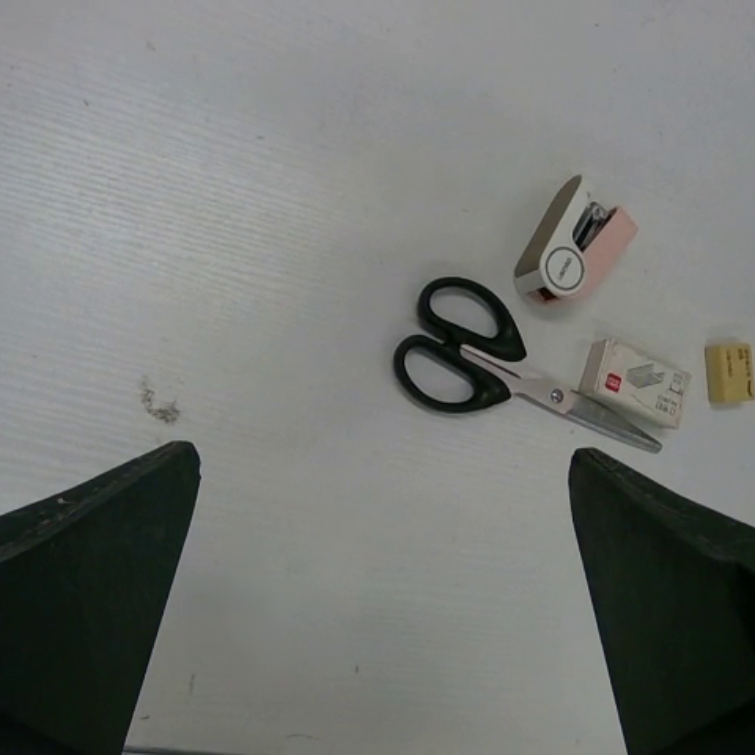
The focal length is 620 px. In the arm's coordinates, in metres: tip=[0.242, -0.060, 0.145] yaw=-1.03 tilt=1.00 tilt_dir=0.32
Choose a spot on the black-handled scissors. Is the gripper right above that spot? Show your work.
Black-handled scissors: pixel (497, 373)
Spot straight below the gripper: (295, 446)
Error right in the picture ≈ 0.097 m
Error up in the picture ≈ 0.035 m
Picture right, in the arm's axes = (cos(yaw), sin(yaw)) = (cos(-1.03), sin(-1.03)) = (0.515, -0.857)
Picture up, in the arm's axes = (-sin(yaw), cos(yaw)) = (0.857, 0.515)
Move = error right × picture right + error up × picture up = 0.097 × (0.515, -0.857) + 0.035 × (0.857, 0.515) = (0.080, -0.065) m
Target = tip + move = (0.242, -0.060) + (0.080, -0.065) = (0.322, -0.125) m
Distance to move = √(0.080² + (-0.065)²) = 0.103 m
Lined up (within 0.02 m)? 0.103 ≥ 0.02, so no
